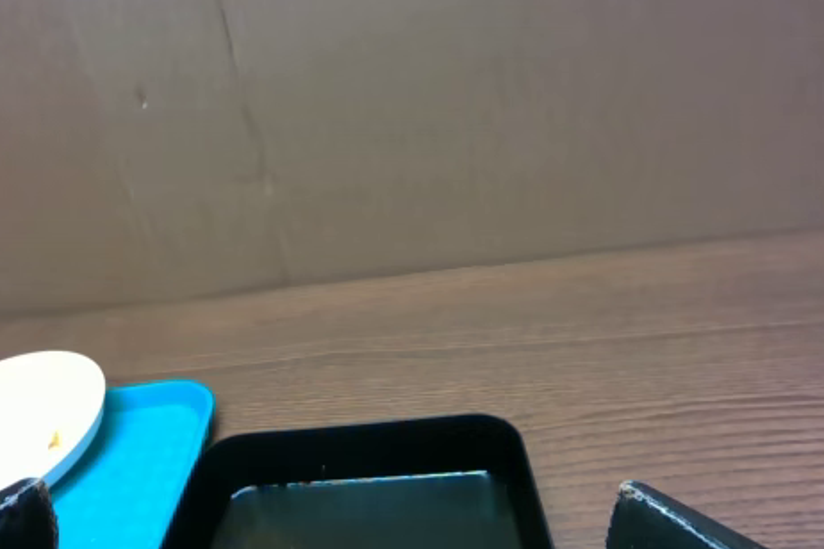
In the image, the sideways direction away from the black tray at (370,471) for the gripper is left.
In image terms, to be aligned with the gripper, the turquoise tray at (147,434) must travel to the right.
